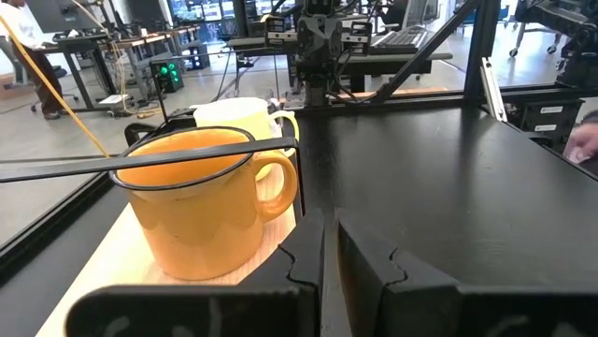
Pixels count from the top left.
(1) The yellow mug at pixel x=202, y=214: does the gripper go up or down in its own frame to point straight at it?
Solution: down
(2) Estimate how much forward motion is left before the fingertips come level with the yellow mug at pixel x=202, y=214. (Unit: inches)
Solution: 3.9 in
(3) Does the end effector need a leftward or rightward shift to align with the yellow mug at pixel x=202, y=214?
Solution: left
